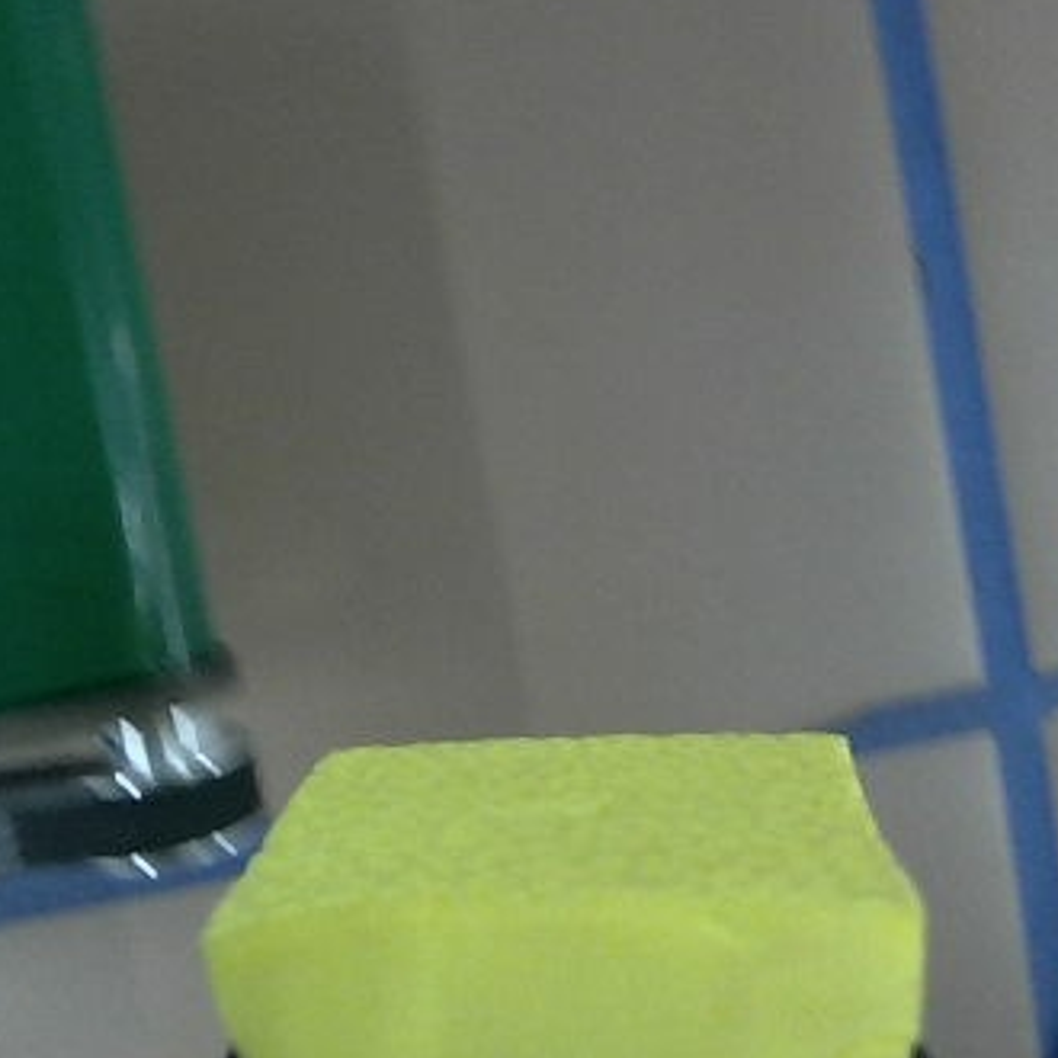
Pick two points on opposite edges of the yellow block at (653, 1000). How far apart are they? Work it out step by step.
Actual size ~ 5.9 cm
Edge pixels: (219, 1000), (918, 1000)
Size in pixels = 918 - 219 = 699 px
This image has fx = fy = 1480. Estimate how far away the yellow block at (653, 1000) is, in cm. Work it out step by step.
Depth = focal length * actual size / size in pixels = 1480 * 5.9 / 699 = 12.5 cm
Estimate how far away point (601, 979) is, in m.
0.12
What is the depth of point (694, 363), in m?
0.28
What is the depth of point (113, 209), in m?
0.22
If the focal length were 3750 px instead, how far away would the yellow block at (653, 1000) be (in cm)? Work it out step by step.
Depth = focal length * actual size / size in pixels = 3750 * 5.9 / 699 = 31.7 cm
